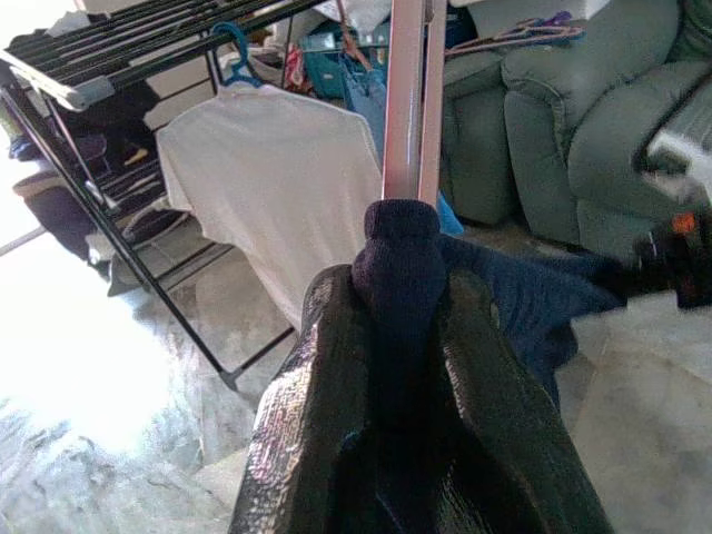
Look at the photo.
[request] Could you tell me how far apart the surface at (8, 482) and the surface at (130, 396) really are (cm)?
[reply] 35 centimeters.
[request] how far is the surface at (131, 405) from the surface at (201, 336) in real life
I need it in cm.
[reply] 29 centimeters.
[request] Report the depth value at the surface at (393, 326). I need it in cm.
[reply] 7 centimeters.
